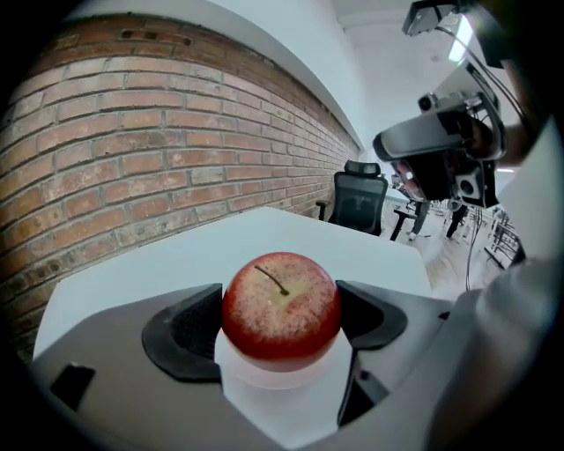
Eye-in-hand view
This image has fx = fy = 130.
Depth to the apple at (280, 305), please. Round it. Answer: approximately 6 centimetres
What's the as-the-crow-flies distance from point (241, 147) to the apple at (280, 305)? Round it. Answer: approximately 48 centimetres
Depth to point (236, 262), please. Round it. Answer: approximately 24 centimetres
How much distance lies between point (264, 314) and point (389, 257), point to point? Round it. Answer: approximately 30 centimetres
Figure out whether point (389, 257) or point (297, 120) is nearer the camera. Answer: point (389, 257)
Can you tell how far point (264, 314) is from the camera? Round it. Answer: approximately 6 centimetres
Need depth of point (241, 147) from the camera. Round it. Answer: approximately 41 centimetres
